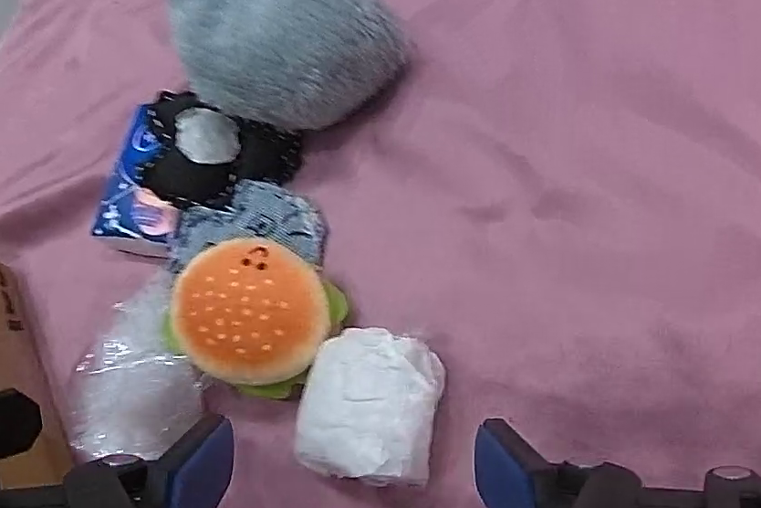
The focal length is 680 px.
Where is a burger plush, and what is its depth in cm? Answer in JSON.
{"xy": [250, 312], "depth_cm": 22.2}
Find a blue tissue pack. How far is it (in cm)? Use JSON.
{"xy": [139, 222], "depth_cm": 29.3}
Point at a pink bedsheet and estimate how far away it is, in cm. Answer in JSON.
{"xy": [711, 176], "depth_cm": 18.7}
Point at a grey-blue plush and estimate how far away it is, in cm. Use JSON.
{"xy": [280, 37], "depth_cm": 23.3}
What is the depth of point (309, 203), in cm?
26.1
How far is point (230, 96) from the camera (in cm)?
24.8
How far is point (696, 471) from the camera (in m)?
0.16
